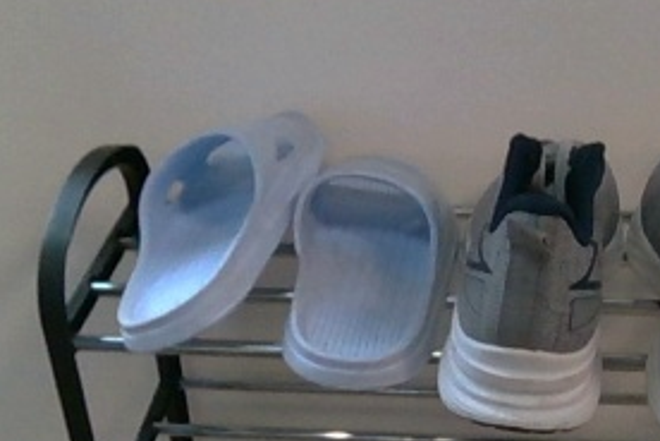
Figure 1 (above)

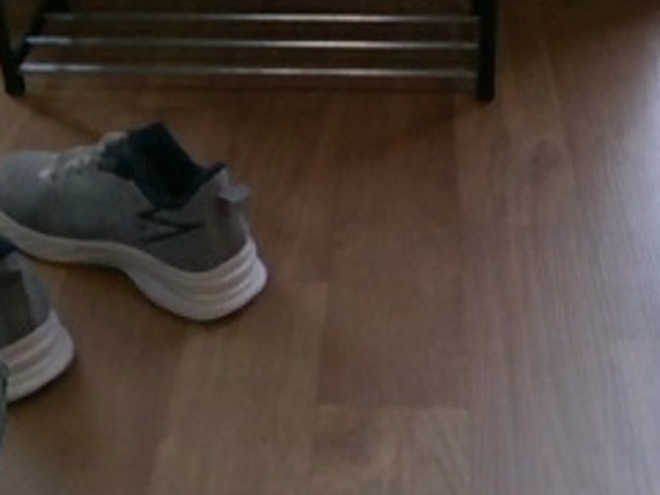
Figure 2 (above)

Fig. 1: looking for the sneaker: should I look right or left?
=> right
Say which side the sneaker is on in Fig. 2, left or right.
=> left
